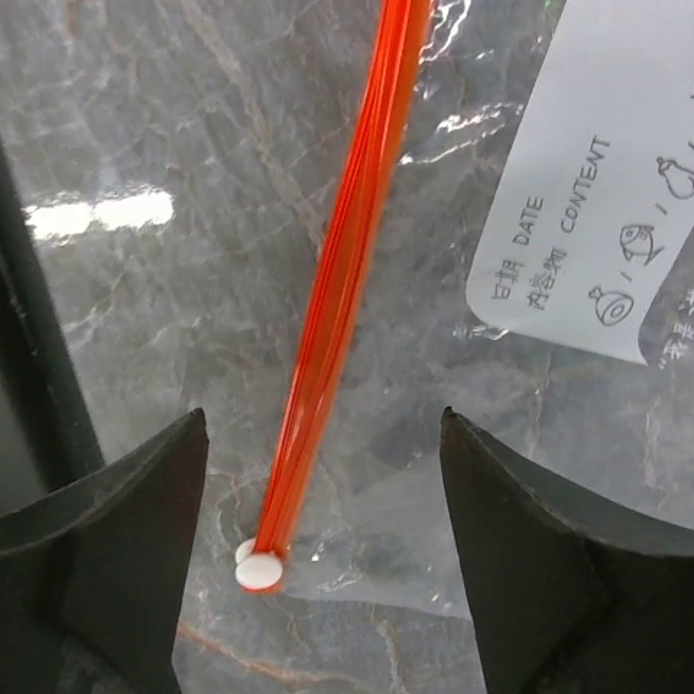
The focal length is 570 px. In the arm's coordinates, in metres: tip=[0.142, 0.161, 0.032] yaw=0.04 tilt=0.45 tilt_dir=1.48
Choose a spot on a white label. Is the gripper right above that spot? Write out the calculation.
White label: pixel (623, 145)
Where the gripper would land: (318, 390)
Offset right in the image ≈ 0.079 m
Offset up in the image ≈ 0.069 m
Image right, in the arm's axes = (cos(yaw), sin(yaw)) = (cos(0.04), sin(0.04)) = (0.999, 0.040)
Image up, in the arm's axes = (-sin(yaw), cos(yaw)) = (-0.040, 0.999)
Move = offset right × image right + offset up × image up = 0.079 × (0.999, 0.040) + 0.069 × (-0.040, 0.999) = (0.076, 0.072) m
Target = tip + move = (0.142, 0.161) + (0.076, 0.072) = (0.218, 0.233) m
Length of the move = √(0.076² + 0.072²) = 0.105 m
Lined up (within 0.02 m)? 0.105 ≥ 0.02, so no
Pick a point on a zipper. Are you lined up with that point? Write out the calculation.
Zipper: pixel (401, 25)
Where the gripper would land: (318, 390)
Offset right in the image ≈ 0.019 m
Offset up in the image ≈ 0.095 m
Image right, in the arm's axes = (cos(yaw), sin(yaw)) = (cos(0.04), sin(0.04)) = (0.999, 0.040)
Image up, in the arm's axes = (-sin(yaw), cos(yaw)) = (-0.040, 0.999)
Move = offset right × image right + offset up × image up = 0.019 × (0.999, 0.040) + 0.095 × (-0.040, 0.999) = (0.015, 0.096) m
Target = tip + move = (0.142, 0.161) + (0.015, 0.096) = (0.157, 0.257) m
Length of the move = √(0.015² + 0.096²) = 0.097 m
Lined up (within 0.02 m)? 0.097 ≥ 0.02, so no
